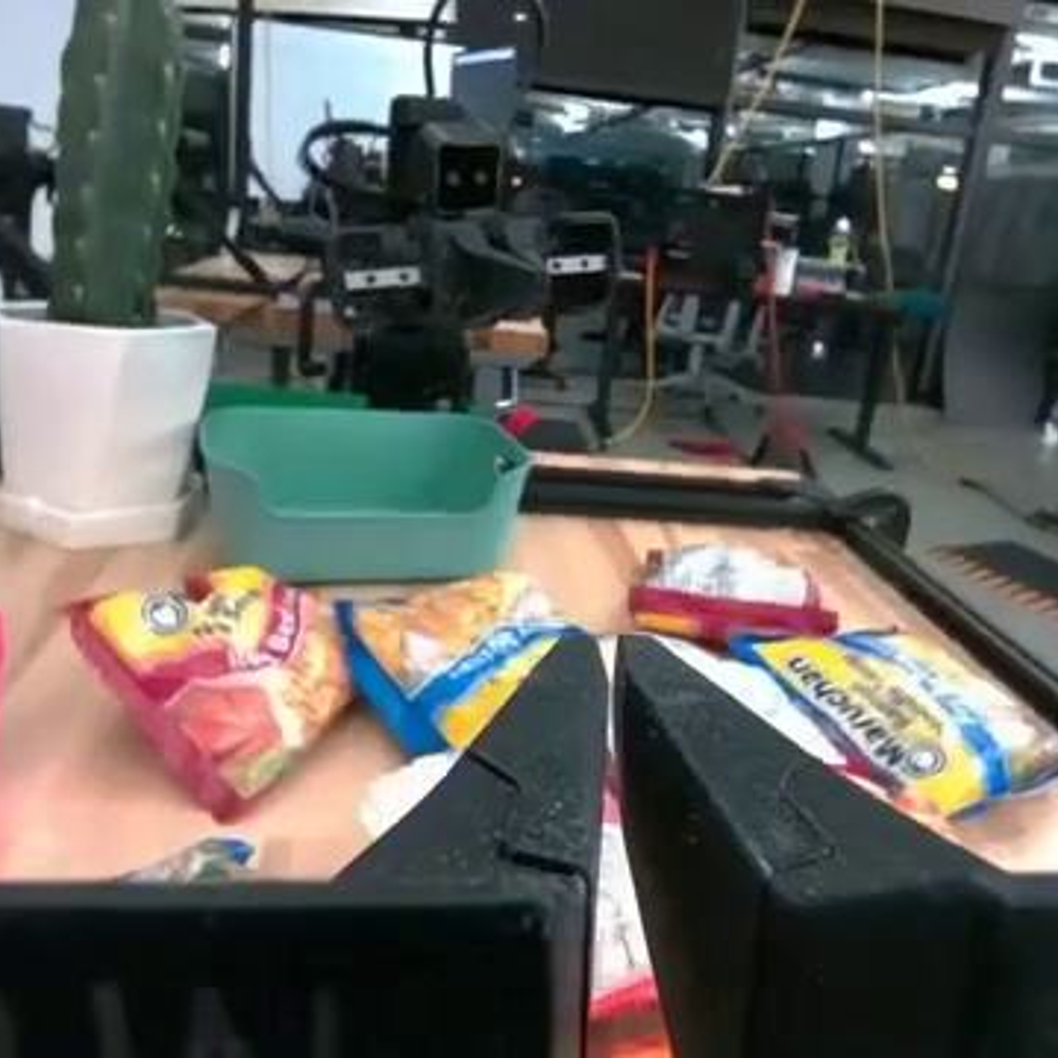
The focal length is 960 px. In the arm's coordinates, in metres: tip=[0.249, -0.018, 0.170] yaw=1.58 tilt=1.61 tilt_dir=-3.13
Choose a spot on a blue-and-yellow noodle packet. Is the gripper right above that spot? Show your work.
Blue-and-yellow noodle packet: at (915, 718)
Going straight down, the gripper lands: below the image
Gap right in the image ≈ 0.192 m
Gap up in the image ≈ 0.302 m
Image right, in the arm's axes = (cos(yaw), sin(yaw)) = (cos(1.58), sin(1.58)) = (-0.009, 1.000)
Image up, in the arm's axes = (-sin(yaw), cos(yaw)) = (-1.000, -0.009)
Move = gap right × image right + gap up × image up = 0.192 × (-0.009, 1.000) + 0.302 × (-1.000, -0.009) = (-0.304, 0.189) m
Goal = tip + move = (0.249, -0.018) + (-0.304, 0.189) = (-0.055, 0.171) m
Distance to move = √((-0.304)² + 0.189²) = 0.358 m
Lined up (within 0.02 m)? 0.358 ≥ 0.02, so no
